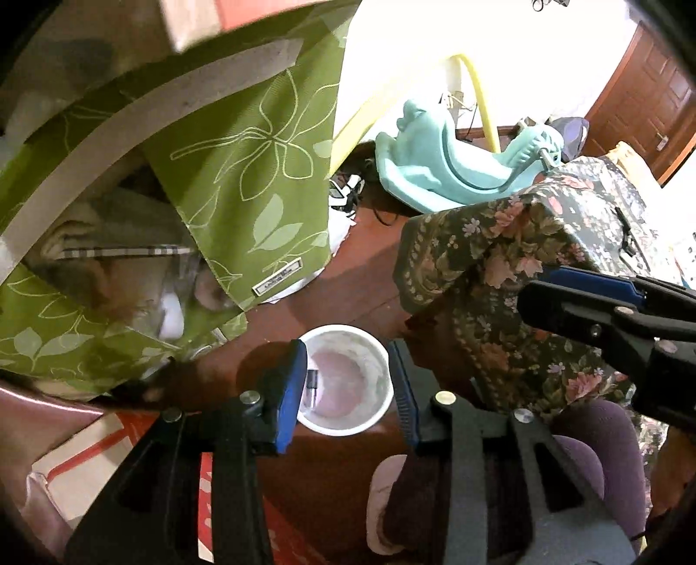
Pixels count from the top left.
Can you tell how far point (557, 201) is from the camera, in cm?
Answer:
The depth of point (557, 201) is 24.0 cm.
need distance point (360, 153) to the small white bin @ (348, 329)
Measure in cm.
Answer:
The direct distance between point (360, 153) and the small white bin @ (348, 329) works out to 66.3 cm.
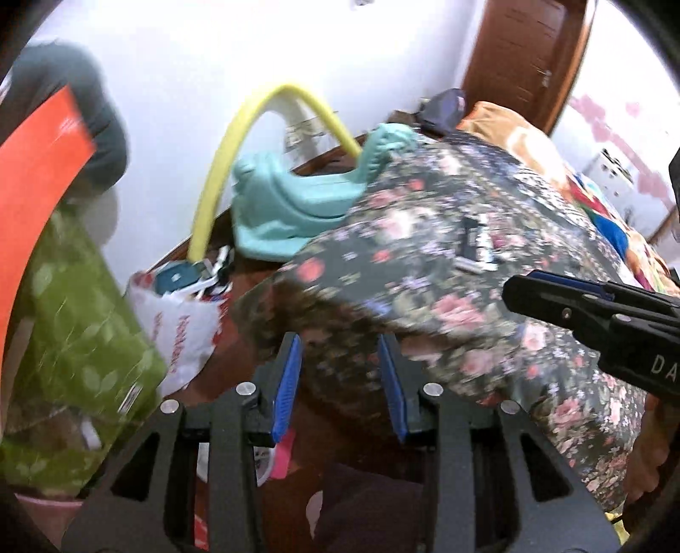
Can you tell how far the yellow hose @ (213, 187) is from the camera, in cm?
Answer:
The depth of the yellow hose @ (213, 187) is 71.6 cm.
need distance the yellow hose @ (213, 187) to point (234, 306)
Measure in cm.
Answer:
The direct distance between the yellow hose @ (213, 187) and point (234, 306) works out to 50.6 cm.
